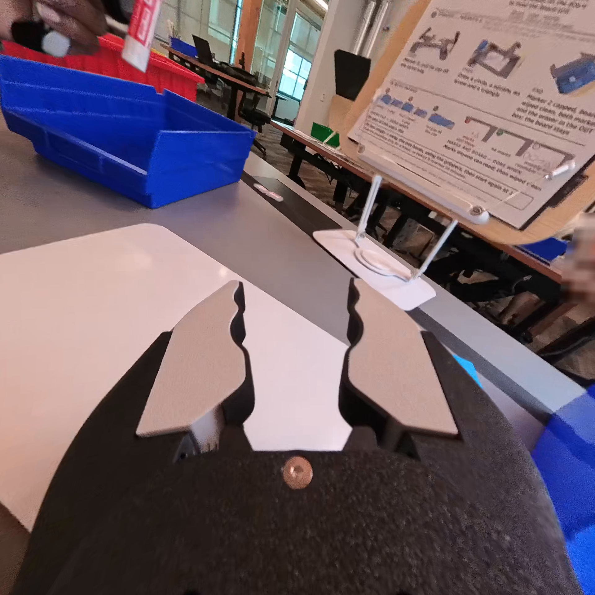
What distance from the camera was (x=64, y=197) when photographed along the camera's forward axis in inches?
11.92

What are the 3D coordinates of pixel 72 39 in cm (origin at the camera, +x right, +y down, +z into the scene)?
(-21.0, -24.1, 23.3)

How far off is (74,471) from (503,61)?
502 millimetres

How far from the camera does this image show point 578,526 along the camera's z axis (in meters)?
0.120

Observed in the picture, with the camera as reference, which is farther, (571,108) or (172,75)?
(172,75)

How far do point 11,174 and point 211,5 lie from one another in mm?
7328

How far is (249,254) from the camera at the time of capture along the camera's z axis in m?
0.351

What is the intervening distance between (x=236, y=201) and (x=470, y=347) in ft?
1.528

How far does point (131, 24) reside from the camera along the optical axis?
210mm

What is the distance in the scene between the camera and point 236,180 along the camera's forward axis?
547 mm

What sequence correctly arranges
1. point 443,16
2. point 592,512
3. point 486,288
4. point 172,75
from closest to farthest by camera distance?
point 592,512 → point 443,16 → point 172,75 → point 486,288

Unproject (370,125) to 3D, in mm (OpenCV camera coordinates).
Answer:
(115, -270, 391)

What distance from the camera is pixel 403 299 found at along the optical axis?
405 millimetres

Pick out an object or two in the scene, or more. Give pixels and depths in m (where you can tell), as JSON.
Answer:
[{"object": "white stand", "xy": [426, 187], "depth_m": 0.333}, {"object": "grey table", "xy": [264, 238], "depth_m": 0.402}, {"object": "red bin", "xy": [127, 68]}, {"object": "blue bin", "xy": [129, 135], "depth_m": 0.476}, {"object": "white whiteboard", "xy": [106, 309], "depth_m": 0.209}]

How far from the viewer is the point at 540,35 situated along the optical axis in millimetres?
283

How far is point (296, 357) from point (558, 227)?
1.051 feet

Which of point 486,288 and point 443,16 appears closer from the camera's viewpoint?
point 443,16

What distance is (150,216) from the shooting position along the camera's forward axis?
334mm
